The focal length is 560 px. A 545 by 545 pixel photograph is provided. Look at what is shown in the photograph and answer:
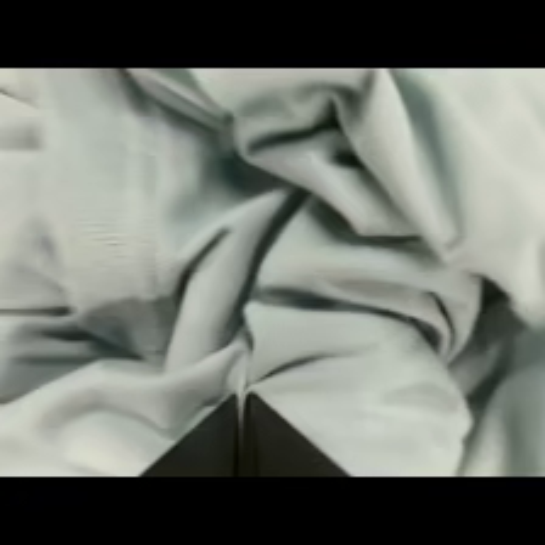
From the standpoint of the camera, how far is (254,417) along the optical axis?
17.2 centimetres

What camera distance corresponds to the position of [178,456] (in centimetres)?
14.0

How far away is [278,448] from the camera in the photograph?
147mm
